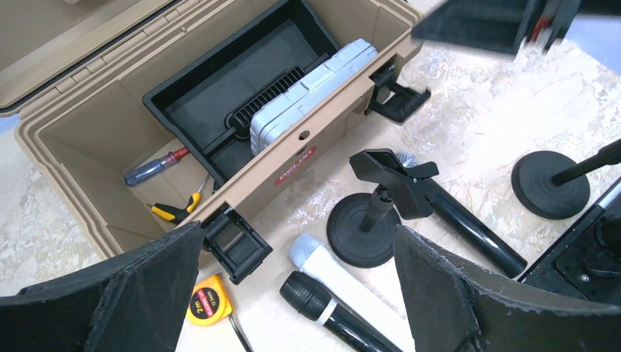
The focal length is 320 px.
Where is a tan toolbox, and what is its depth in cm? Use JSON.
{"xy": [94, 50], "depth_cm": 36.0}
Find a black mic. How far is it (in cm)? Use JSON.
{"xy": [305, 293], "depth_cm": 40.0}
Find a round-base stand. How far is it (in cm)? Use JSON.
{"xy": [555, 202], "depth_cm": 46.0}
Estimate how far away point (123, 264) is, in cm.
9.1
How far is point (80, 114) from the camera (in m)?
0.369
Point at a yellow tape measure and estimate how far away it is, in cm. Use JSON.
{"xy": [210, 308], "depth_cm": 41.5}
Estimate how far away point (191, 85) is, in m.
0.450
